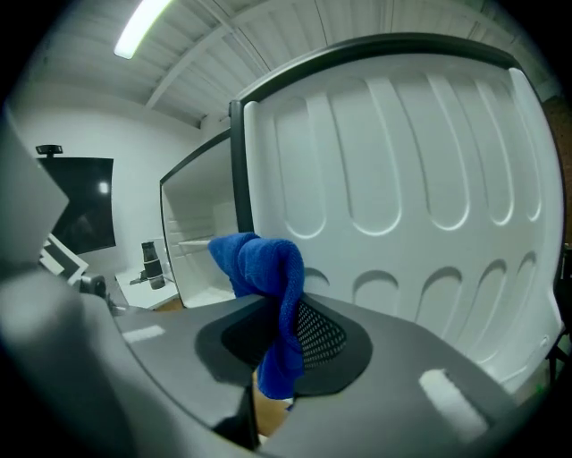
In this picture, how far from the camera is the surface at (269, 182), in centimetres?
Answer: 12.8 cm
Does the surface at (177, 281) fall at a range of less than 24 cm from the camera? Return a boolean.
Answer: False
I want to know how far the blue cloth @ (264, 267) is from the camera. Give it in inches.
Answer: 3.5 in
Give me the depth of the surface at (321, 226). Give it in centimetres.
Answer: 11.6 cm
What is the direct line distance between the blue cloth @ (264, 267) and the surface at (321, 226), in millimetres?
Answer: 59 mm
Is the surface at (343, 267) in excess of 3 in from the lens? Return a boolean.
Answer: True
